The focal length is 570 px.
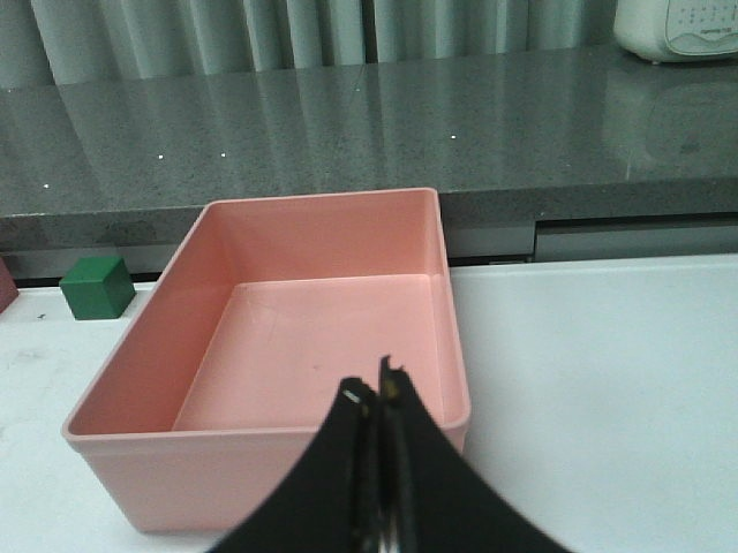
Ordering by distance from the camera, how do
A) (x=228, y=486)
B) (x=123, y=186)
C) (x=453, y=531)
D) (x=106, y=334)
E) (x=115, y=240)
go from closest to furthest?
(x=453, y=531) → (x=228, y=486) → (x=106, y=334) → (x=115, y=240) → (x=123, y=186)

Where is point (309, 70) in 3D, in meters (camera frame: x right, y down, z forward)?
(-0.107, -0.371, 1.099)

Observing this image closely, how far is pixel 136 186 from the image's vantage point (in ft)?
2.193

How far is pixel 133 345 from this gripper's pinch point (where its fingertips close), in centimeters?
33.9

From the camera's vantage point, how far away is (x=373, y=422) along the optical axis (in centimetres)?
9.4

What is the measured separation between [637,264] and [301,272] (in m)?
0.359

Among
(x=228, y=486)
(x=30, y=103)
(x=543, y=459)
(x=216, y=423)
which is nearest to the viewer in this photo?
(x=228, y=486)

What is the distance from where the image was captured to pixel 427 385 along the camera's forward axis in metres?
0.475

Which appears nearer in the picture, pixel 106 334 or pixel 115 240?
pixel 106 334

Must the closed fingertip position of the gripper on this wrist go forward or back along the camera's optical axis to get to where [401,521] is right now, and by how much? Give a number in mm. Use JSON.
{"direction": "back", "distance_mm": 48}

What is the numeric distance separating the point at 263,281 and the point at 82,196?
0.232 metres

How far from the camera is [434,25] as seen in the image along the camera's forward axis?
3.573 feet

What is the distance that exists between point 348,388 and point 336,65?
109.6cm

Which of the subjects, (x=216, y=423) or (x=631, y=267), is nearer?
(x=216, y=423)

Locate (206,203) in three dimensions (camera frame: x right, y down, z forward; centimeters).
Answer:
(-17.0, -6.4, 61.1)

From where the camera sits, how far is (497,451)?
1.369ft

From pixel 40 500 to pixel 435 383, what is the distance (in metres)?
0.309

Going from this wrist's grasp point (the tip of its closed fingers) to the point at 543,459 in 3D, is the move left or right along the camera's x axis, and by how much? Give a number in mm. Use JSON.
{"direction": "right", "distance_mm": 124}

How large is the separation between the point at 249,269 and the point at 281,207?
86 mm

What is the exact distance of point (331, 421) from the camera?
93mm

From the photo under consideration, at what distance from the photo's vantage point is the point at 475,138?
717 mm

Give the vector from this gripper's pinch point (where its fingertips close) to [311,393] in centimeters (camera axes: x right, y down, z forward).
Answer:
(-4.8, 7.8, 36.1)

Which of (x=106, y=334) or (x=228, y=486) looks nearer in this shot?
(x=228, y=486)

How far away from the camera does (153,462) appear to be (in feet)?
1.103

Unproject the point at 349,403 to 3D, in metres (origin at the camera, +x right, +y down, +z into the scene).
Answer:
(-0.003, 0.024, 0.099)

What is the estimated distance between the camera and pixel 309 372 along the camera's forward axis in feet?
1.637

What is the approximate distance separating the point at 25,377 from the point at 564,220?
1.833 ft
